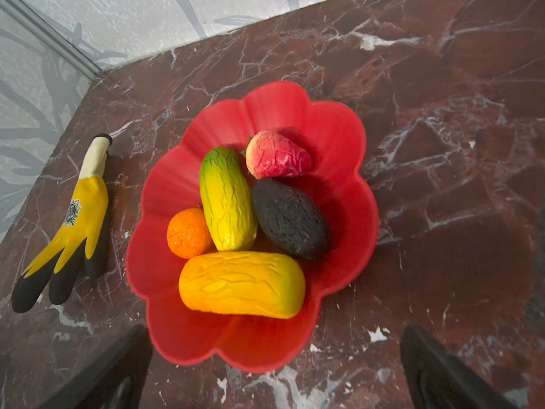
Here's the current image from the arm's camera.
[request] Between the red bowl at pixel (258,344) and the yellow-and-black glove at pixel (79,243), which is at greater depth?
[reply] yellow-and-black glove
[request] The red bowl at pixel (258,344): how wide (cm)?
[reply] 24.5
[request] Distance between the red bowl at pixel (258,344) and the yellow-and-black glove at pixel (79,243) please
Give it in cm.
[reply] 30.4
